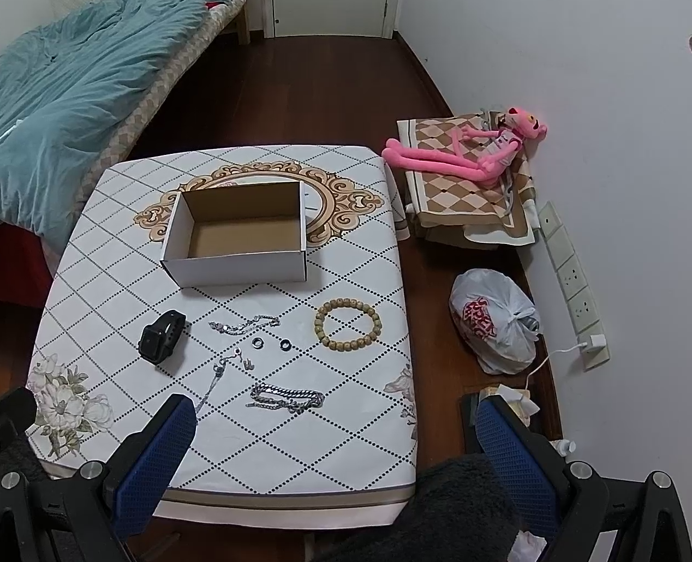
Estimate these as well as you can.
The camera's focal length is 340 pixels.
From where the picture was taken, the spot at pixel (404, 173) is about 95.7 cm away.
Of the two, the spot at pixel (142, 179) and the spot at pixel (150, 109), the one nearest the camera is the spot at pixel (142, 179).
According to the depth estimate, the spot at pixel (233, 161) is 56.9 cm from the camera.
